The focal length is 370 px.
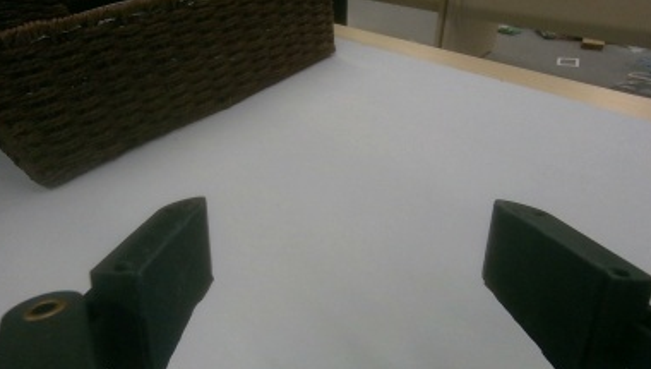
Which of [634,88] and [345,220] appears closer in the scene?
[345,220]

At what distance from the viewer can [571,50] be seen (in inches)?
81.36

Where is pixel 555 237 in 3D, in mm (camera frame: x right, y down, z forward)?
(48, 11, 78)

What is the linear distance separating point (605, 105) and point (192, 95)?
43.0 centimetres

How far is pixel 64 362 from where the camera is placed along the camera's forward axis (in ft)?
0.16

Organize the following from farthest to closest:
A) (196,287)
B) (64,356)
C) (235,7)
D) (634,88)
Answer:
(634,88) > (235,7) > (196,287) > (64,356)

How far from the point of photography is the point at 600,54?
6.565 feet

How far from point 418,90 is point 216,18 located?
22.4 cm

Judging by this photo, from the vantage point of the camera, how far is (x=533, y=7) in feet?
4.71

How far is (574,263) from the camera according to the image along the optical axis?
73 mm

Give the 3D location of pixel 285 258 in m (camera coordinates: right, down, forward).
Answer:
(-0.027, 0.049, 0.245)

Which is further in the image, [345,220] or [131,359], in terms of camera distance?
[345,220]

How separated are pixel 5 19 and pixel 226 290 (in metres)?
0.48

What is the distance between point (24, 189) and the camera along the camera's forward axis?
314 millimetres

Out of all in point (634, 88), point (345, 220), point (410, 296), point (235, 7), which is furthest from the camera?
point (634, 88)

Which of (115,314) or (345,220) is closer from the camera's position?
(115,314)

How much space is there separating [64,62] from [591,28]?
1.62 meters

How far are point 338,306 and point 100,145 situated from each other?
0.853 ft

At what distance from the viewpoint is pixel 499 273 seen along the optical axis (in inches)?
3.73

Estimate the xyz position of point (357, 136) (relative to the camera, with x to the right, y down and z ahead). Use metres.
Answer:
(0.029, -0.045, 0.352)

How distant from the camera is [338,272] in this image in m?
0.23

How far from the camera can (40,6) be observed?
46.1 cm

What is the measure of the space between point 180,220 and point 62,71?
0.28 m
